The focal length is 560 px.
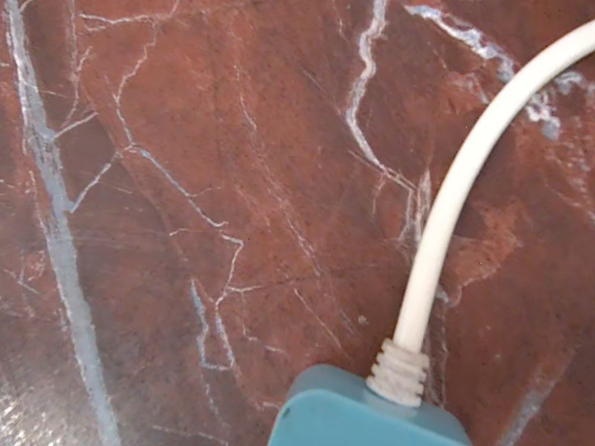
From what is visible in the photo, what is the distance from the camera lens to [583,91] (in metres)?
0.153

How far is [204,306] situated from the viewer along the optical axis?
0.523 ft

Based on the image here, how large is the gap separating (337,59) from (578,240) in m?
0.083

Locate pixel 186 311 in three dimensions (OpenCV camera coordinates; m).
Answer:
(-0.031, 0.023, 0.160)

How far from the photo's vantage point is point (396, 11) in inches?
6.33

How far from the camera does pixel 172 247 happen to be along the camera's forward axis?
0.162 metres

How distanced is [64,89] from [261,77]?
0.060 metres

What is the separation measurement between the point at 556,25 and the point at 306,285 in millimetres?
101

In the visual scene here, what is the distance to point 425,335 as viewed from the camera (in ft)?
0.481

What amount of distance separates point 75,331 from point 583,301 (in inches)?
5.54

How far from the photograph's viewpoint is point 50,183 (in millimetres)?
168

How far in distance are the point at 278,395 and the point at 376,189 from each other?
0.194 feet

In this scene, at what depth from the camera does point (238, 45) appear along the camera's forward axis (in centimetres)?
16.5

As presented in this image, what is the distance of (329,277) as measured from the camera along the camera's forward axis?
0.156 metres

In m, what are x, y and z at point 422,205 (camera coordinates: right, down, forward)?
(0.036, -0.005, 0.155)

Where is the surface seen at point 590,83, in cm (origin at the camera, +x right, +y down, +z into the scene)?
(8.4, -3.8, 15.3)

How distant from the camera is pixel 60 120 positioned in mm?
169
